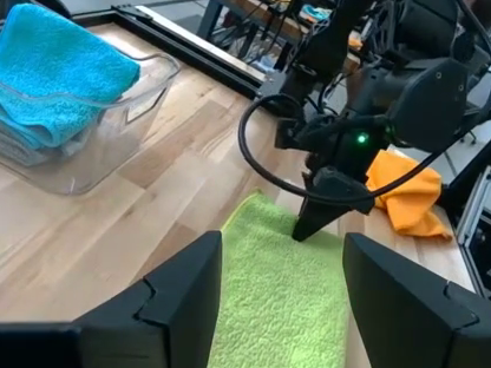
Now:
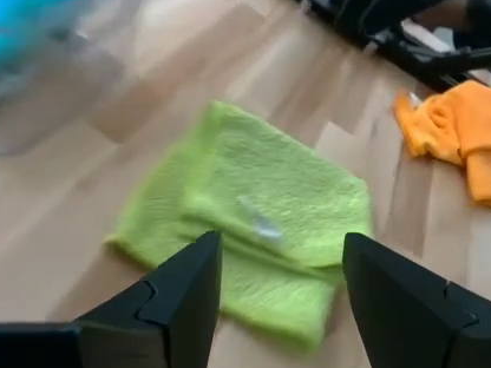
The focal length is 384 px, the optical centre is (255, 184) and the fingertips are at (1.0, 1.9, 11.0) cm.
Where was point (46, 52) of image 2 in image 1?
[95, 128]
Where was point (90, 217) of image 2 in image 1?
[135, 236]
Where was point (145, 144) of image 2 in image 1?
[161, 189]
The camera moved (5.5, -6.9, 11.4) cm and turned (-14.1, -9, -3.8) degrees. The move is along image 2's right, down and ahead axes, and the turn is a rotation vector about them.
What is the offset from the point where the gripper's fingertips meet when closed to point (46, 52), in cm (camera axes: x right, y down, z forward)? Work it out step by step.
Same point in image 1: (95, 128)
Lens distortion: small
Without the rotation = (95, 128) rotated by (14.1, 9, 3.8) degrees = (161, 22)
Shift in x = 161 − 46 = 115 px
Pixels from centre = 161 − 255 = -94 px
Depth = (focal length × move right − pixels from centre × move ahead) ÷ shift = (384 × 5.5 − (-94) × 11.4) ÷ 115 = (2112 − (-1071.6)) ÷ 115 = 3183.6 ÷ 115 = 27.7 cm
Right of the camera ≈ -15.2 cm
Down from the camera ≈ -9.7 cm
From the fingertips = (right, down, depth) − fingertips = (-15.2, -9.7, 27.7) − (1.0, 1.9, 11.0) = (-16.2, -11.6, 16.7) cm
Between the fingers? no
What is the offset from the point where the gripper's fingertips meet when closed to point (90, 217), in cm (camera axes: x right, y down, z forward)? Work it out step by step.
Same point in image 1: (135, 236)
Lens distortion: small
Without the rotation = (135, 236) rotated by (14.1, 9, 3.8) degrees = (199, 135)
Shift in x = 199 − 90 = 109 px
Pixels from centre = 199 − 255 = -56 px
Depth = (focal length × move right − pixels from centre × move ahead) ÷ shift = (384 × 5.5 − (-56) × 11.4) ÷ 109 = (2112 − (-638.4)) ÷ 109 = 2750.4 ÷ 109 = 25.2 cm
Right of the camera = (x − centre x) × depth ÷ focal length = (90 − 255) × 25.2 ÷ 384 = -10.8 cm
Down from the camera = (y − centre y) × depth ÷ focal length = (217 − 184) × 25.2 ÷ 384 = 2.2 cm
From the fingertips = (right, down, depth) − fingertips = (-10.8, 2.2, 25.2) − (1.0, 1.9, 11.0) = (-11.8, 0.3, 14.2) cm
Between the fingers? no
